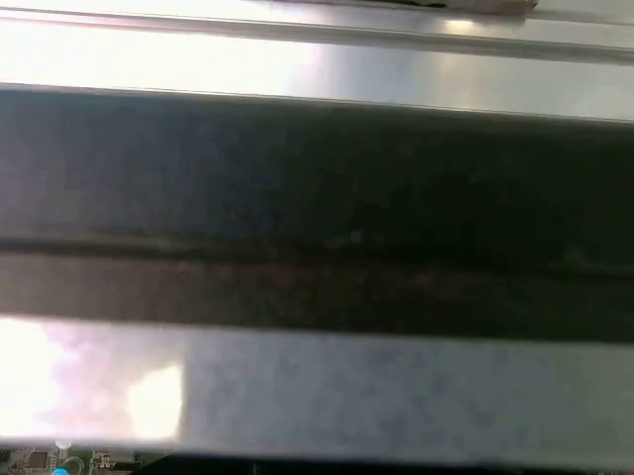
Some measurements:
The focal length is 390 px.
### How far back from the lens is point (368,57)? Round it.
Its depth is about 0.20 m.

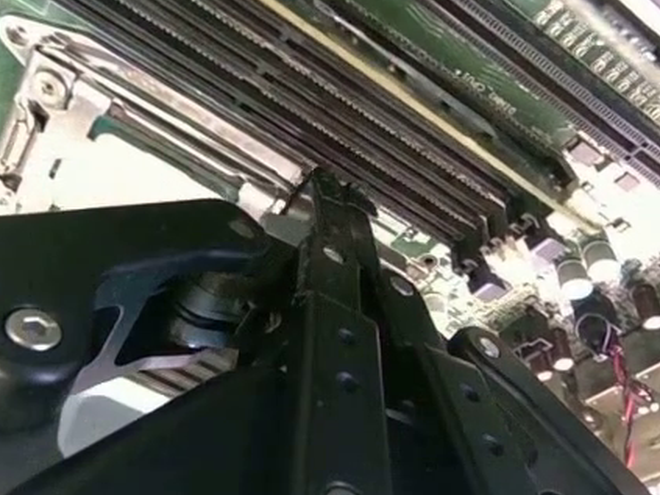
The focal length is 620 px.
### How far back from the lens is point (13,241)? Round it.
Its depth is about 0.08 m.

